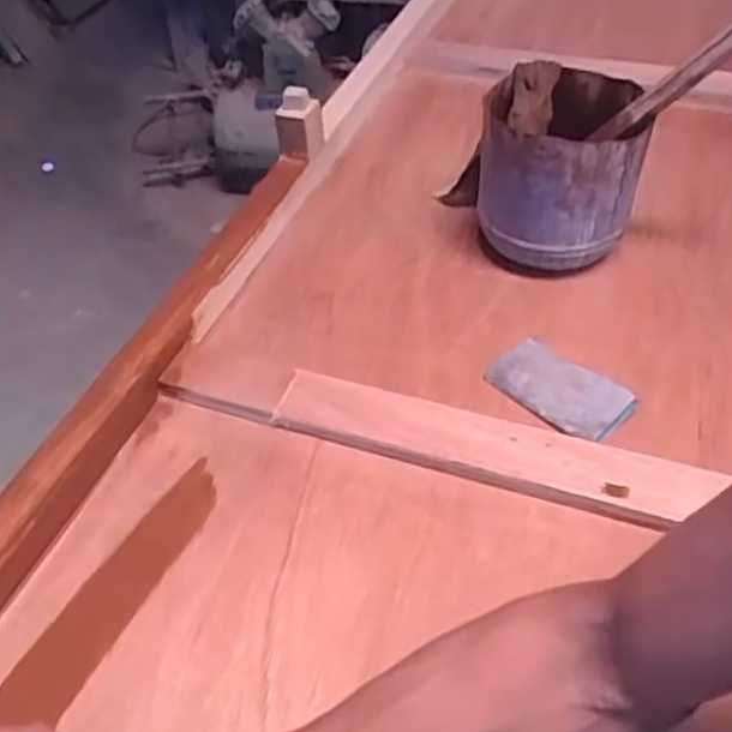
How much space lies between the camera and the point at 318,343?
70.7 centimetres

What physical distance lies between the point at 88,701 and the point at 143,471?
172 millimetres

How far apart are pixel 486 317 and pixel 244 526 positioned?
0.302 meters

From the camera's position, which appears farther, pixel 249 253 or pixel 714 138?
pixel 714 138

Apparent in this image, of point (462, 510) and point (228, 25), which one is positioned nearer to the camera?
point (462, 510)

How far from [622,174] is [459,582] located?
1.263 ft

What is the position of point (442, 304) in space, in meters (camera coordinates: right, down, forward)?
(0.073, -0.059, 0.734)

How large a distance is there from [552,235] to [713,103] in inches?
15.67

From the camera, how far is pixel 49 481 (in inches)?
22.30

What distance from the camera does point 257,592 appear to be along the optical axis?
0.549m

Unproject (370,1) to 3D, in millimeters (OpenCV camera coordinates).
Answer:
(13, -1137, 2392)

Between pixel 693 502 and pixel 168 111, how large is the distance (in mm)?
2584

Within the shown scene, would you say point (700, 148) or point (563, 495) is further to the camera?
point (700, 148)

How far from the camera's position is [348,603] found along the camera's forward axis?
54.6 cm

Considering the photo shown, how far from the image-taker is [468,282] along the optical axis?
75.1 cm

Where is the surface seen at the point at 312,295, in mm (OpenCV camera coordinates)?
(-52, -69, 753)

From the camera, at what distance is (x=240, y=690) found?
492 mm

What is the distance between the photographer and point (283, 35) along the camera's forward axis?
2382mm

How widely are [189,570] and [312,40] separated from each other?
2.256 metres

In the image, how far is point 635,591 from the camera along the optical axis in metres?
0.313

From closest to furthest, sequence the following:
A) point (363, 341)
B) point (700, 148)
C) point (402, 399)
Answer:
point (402, 399) → point (363, 341) → point (700, 148)

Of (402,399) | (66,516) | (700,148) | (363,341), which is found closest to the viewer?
(66,516)

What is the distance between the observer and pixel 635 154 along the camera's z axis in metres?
0.672
